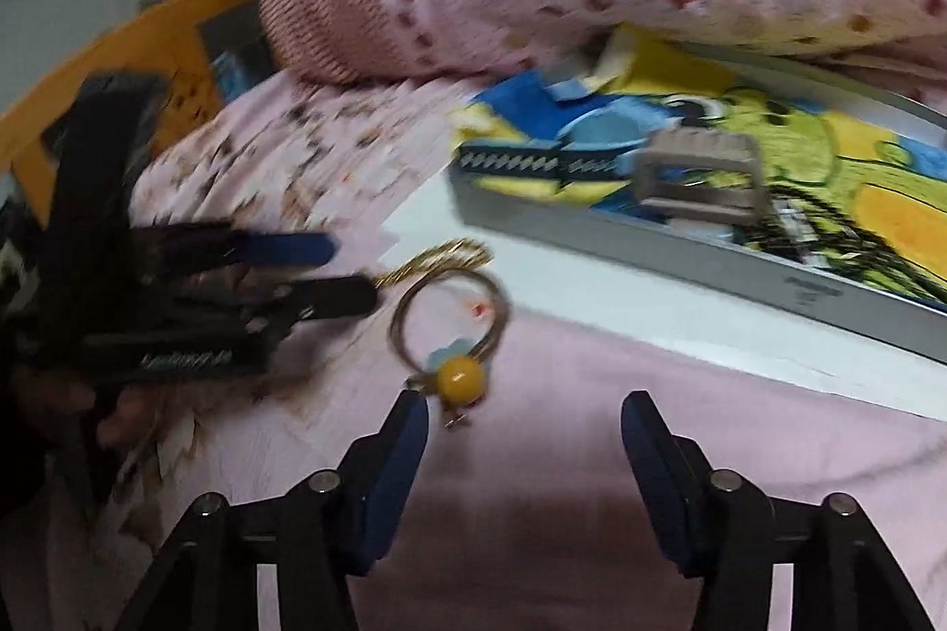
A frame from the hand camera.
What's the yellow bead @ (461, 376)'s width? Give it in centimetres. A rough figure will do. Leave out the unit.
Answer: 2
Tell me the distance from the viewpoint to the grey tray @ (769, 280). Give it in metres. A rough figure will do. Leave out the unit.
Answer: 0.15
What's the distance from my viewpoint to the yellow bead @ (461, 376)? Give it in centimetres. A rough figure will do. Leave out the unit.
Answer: 15
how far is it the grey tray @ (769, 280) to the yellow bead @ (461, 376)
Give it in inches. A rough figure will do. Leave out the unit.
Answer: 5
